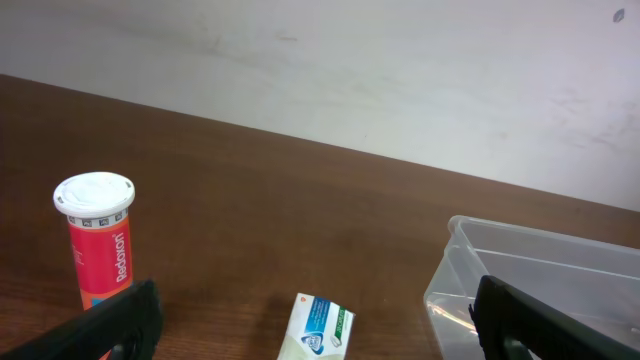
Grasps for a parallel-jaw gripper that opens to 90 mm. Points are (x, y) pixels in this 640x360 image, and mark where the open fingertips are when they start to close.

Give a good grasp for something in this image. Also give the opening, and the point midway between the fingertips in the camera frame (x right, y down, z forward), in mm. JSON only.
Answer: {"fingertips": [[34, 246], [156, 225]], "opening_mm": 56, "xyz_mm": [-121, 30, 176]}

